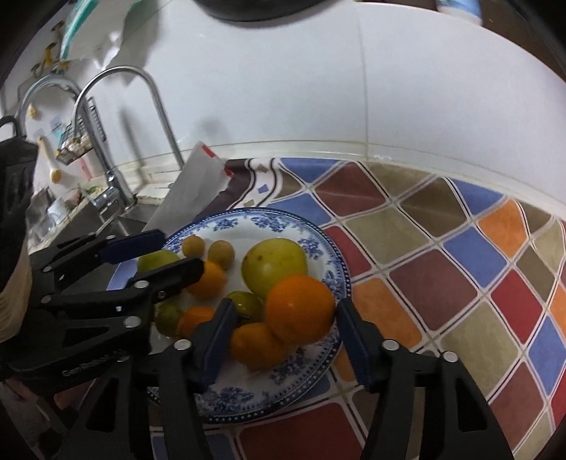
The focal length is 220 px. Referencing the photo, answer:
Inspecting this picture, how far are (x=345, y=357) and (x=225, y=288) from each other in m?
0.114

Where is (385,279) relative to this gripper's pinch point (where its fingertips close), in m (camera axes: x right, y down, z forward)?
(0.083, -0.006, 0.041)

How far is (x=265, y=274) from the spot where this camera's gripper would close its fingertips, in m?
0.026

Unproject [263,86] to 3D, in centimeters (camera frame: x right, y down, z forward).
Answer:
(-3.0, -20.3, 23.0)

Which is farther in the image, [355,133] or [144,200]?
[144,200]

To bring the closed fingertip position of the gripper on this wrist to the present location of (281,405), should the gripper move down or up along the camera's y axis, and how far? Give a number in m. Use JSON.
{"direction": "down", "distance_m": 0.060}

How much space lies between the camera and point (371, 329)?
0.285 ft

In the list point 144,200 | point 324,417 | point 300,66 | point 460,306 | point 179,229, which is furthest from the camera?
point 144,200

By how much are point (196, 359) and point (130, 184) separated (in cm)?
60.8

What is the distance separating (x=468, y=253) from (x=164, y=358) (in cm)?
26.0

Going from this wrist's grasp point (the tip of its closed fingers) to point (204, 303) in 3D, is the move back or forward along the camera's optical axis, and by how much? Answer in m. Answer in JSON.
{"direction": "forward", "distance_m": 0.046}

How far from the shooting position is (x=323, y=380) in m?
0.122

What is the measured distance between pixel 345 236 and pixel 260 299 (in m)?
0.109

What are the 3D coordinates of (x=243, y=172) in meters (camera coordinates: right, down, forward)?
(-0.064, -0.105, 0.309)

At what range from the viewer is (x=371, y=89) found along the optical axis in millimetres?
186

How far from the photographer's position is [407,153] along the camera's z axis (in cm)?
22.0

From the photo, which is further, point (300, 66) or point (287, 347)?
point (300, 66)

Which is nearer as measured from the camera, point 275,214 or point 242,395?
point 242,395

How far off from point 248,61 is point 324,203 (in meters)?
0.216

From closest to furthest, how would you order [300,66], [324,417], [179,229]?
[324,417] → [300,66] → [179,229]

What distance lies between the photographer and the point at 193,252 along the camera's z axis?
0.686 feet

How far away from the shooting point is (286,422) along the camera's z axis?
0.340 feet

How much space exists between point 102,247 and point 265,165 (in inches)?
8.64

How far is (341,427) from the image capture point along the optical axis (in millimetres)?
96

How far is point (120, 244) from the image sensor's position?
13.0 cm

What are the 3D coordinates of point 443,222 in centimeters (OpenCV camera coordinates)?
(18.0, -2.4, 20.2)

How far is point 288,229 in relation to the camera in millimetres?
220
